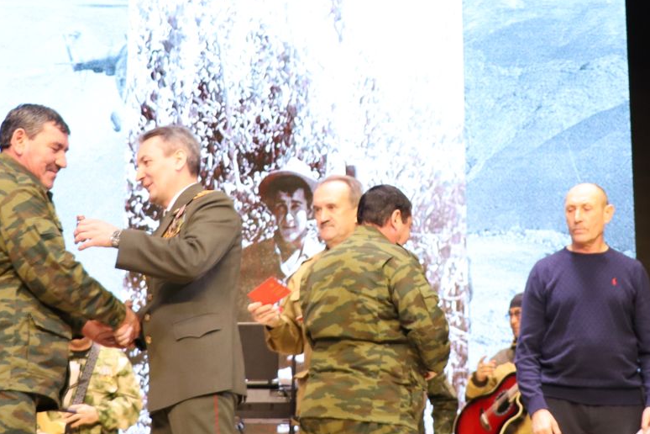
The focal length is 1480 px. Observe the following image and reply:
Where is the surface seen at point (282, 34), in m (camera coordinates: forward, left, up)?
(8.49, 0.25, 1.05)

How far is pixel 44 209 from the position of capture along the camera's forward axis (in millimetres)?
4429

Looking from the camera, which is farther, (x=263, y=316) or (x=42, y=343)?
(x=263, y=316)

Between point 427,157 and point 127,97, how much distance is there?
1.74 metres

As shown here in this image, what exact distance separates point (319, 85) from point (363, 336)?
3.88m

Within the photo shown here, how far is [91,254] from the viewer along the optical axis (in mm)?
8435

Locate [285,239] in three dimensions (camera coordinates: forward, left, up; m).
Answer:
(8.27, 0.22, -0.12)

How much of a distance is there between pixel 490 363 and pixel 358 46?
90.8 inches

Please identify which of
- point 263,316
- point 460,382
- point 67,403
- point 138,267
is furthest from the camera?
point 460,382

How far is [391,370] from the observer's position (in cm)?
475

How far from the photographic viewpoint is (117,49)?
27.7 ft

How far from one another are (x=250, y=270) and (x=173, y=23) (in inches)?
59.0

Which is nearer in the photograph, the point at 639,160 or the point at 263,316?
the point at 263,316

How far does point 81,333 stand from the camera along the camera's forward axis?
480cm

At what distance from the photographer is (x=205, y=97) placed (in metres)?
8.41

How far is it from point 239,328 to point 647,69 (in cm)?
350

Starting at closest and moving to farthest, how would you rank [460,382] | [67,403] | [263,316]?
[263,316] < [67,403] < [460,382]

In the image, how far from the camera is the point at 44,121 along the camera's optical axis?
15.1 ft

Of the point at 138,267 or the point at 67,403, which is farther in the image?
the point at 67,403

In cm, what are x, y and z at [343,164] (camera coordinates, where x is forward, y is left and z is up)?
(839, -11, 30)

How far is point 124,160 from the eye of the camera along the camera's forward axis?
8.37 m

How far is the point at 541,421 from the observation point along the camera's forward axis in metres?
5.47

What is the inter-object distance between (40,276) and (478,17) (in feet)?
15.5
